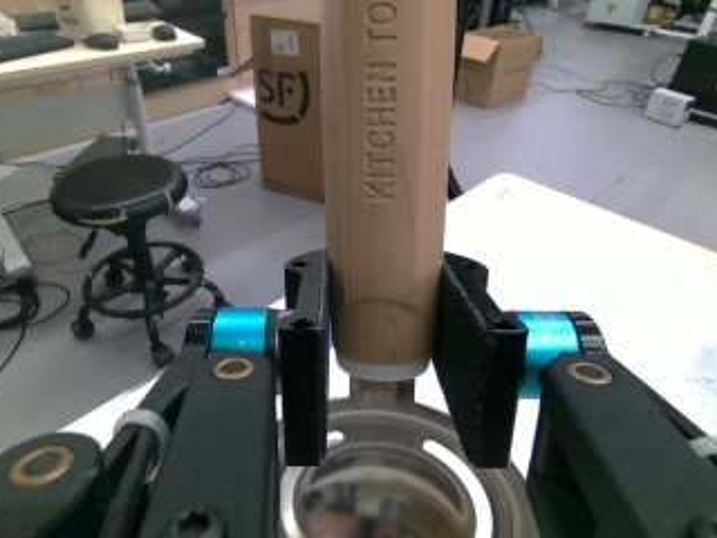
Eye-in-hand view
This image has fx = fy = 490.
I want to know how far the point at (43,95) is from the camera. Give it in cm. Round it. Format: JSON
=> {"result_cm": 160}
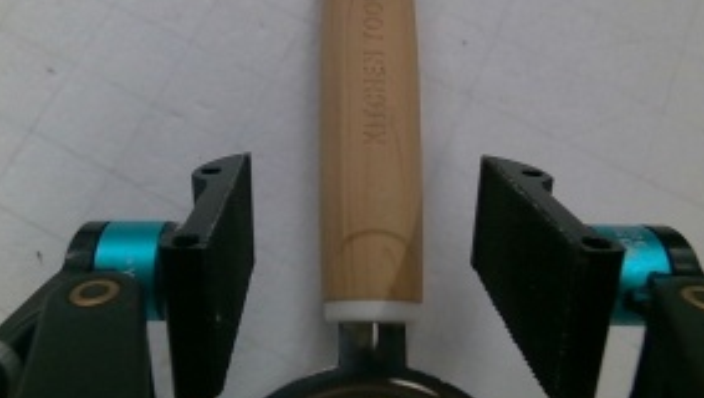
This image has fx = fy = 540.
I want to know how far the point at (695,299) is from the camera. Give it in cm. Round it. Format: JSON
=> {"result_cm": 7}
